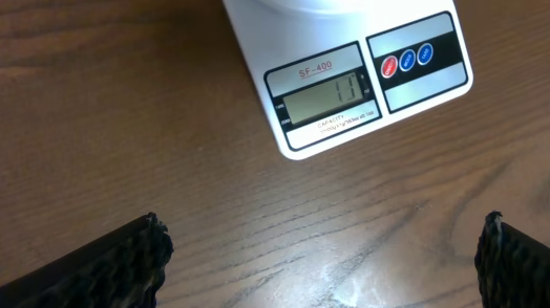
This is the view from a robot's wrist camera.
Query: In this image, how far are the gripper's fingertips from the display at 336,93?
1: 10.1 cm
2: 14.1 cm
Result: 2: 14.1 cm
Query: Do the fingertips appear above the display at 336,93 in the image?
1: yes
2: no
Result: 2: no
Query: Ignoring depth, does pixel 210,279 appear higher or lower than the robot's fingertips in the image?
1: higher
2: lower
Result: 2: lower
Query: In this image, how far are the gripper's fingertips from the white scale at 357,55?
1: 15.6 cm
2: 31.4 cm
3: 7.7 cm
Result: 1: 15.6 cm
